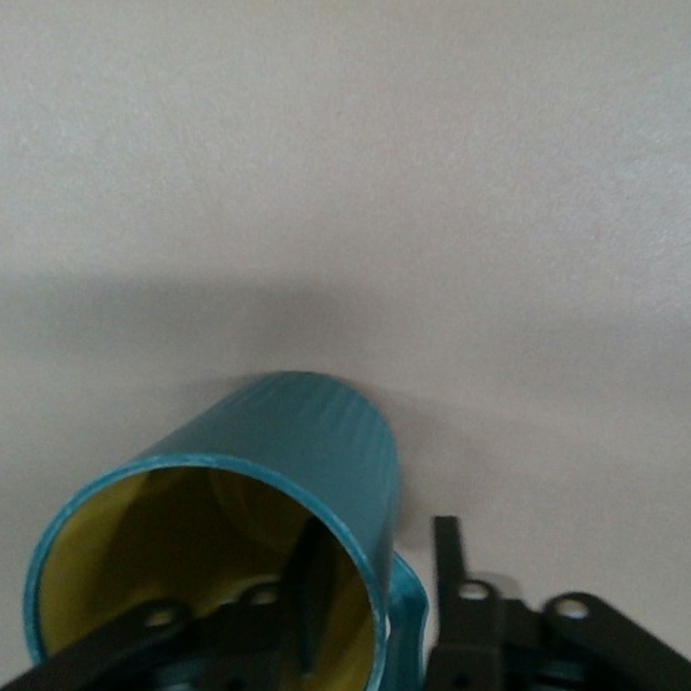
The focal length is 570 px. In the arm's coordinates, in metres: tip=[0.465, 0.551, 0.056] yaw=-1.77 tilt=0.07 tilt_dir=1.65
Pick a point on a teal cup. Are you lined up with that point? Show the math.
Teal cup: pixel (204, 514)
Spot straight below the gripper: (381, 547)
Gap right in the picture ≈ -0.065 m
Gap up in the picture ≈ -0.005 m (measured parallel to the ground, though from here the point appears above the landing spot)
Picture right, in the arm's axes = (cos(yaw), sin(yaw)) = (cos(-1.77), sin(-1.77)) = (-0.198, -0.980)
Picture up, in the arm's axes = (-sin(yaw), cos(yaw)) = (0.980, -0.198)
Move = gap right * picture right + gap up * picture up = -0.065 * (-0.198, -0.980) + (-0.005) * (0.980, -0.198) = (0.008, 0.065) m
Target = tip + move = (0.465, 0.551) + (0.008, 0.065) = (0.473, 0.616) m
Length of the move = sqrt(0.008^2 + 0.065^2) = 0.065 m
Lined up (within 0.02 m)? 0.065 >= 0.02, so no
